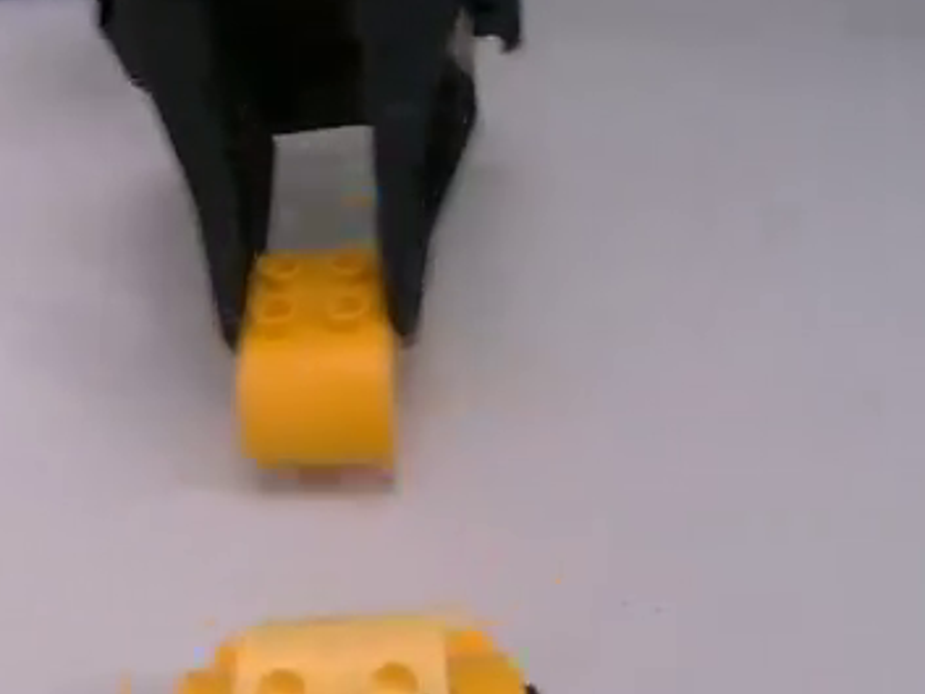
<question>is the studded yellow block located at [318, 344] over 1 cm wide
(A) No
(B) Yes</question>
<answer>B</answer>
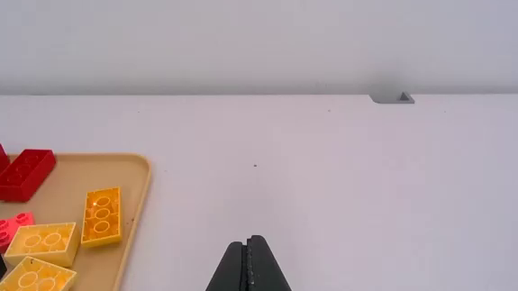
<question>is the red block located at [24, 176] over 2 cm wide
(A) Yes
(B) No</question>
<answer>A</answer>
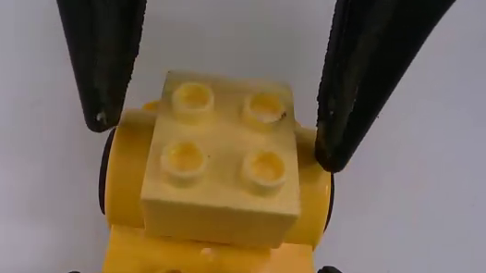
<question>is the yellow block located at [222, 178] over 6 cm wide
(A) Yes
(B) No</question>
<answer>B</answer>
